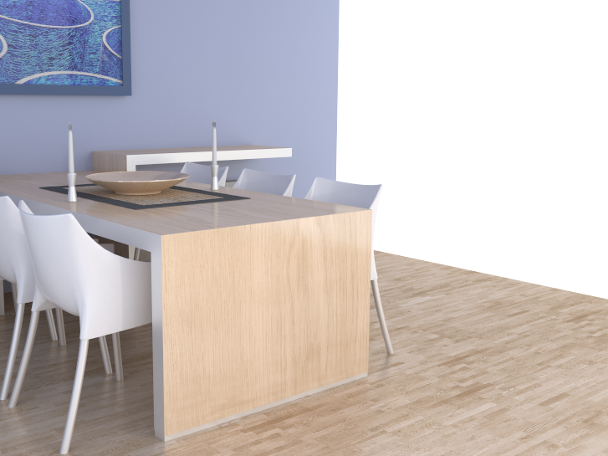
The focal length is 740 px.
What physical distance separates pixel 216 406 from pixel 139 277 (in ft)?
1.78

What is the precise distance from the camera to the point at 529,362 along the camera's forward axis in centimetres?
341

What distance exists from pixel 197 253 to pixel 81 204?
85cm

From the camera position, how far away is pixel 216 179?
146 inches

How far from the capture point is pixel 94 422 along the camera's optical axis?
267 centimetres

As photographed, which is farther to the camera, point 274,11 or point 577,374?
point 274,11

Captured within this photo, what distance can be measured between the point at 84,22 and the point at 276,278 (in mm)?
2560

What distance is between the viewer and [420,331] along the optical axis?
3829 mm

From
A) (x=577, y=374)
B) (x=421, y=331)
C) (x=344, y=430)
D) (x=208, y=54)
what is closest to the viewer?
(x=344, y=430)

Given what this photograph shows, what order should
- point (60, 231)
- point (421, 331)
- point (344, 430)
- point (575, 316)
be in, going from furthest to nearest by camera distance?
1. point (575, 316)
2. point (421, 331)
3. point (344, 430)
4. point (60, 231)

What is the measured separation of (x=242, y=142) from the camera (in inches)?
216

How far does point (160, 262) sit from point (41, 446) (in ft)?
2.46

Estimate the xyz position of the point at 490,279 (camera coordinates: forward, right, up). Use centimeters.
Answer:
(501, 124, -34)

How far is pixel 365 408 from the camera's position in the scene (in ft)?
9.36

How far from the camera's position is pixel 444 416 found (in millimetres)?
2803

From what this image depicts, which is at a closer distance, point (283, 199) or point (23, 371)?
point (23, 371)

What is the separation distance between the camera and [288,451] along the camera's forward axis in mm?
2493

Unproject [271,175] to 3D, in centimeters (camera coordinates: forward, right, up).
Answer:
(401, -18, 29)

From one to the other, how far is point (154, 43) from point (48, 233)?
2764 millimetres

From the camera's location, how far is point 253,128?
5539 millimetres

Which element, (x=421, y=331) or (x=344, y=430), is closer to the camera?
(x=344, y=430)

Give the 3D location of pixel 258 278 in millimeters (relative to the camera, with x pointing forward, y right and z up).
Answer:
(2718, -166, -184)

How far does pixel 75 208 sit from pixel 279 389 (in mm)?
1099
